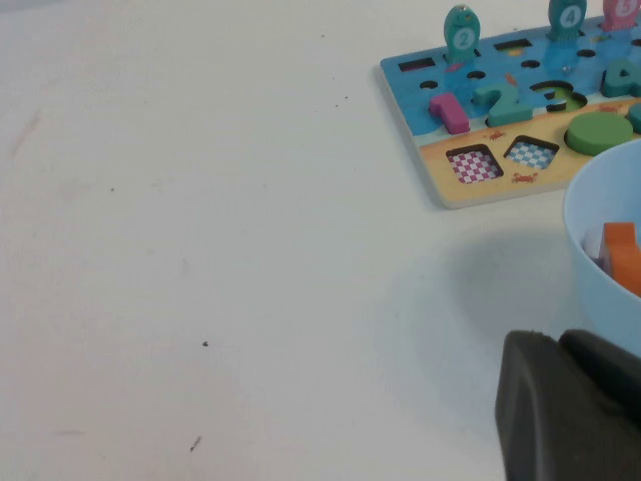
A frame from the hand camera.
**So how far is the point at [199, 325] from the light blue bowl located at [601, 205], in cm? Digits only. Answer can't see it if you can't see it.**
21.6

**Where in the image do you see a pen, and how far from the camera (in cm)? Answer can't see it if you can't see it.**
can't see it

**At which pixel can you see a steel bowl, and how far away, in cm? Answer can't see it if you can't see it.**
can't see it

